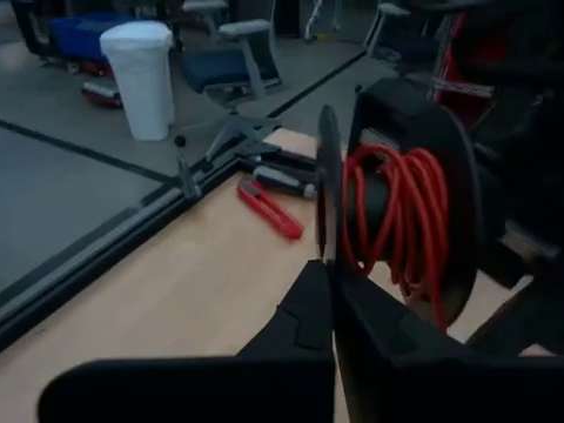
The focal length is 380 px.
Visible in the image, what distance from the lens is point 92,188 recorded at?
2044 mm

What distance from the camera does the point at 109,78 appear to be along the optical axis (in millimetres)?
3176

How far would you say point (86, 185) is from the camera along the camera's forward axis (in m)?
2.064

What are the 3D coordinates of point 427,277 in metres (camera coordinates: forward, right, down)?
(0.115, 0.045, 0.020)

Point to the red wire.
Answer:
(400, 217)

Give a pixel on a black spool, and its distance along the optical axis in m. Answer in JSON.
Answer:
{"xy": [462, 182], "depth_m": 0.108}

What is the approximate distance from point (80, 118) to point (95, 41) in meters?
0.537

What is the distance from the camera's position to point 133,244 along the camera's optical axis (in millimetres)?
482

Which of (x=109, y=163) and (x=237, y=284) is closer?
(x=237, y=284)

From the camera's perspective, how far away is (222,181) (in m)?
0.612

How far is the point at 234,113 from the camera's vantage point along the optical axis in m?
2.290

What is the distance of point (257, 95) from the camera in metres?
1.983

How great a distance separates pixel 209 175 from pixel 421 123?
491 mm

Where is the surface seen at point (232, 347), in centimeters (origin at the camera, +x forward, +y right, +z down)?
(37.4, -4.9, 13.3)

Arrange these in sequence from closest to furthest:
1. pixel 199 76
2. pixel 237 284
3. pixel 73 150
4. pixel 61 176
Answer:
pixel 237 284, pixel 199 76, pixel 61 176, pixel 73 150

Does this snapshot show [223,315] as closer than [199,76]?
Yes

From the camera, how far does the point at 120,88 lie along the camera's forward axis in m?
2.347

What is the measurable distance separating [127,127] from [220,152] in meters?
0.820

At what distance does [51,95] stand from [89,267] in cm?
328.5
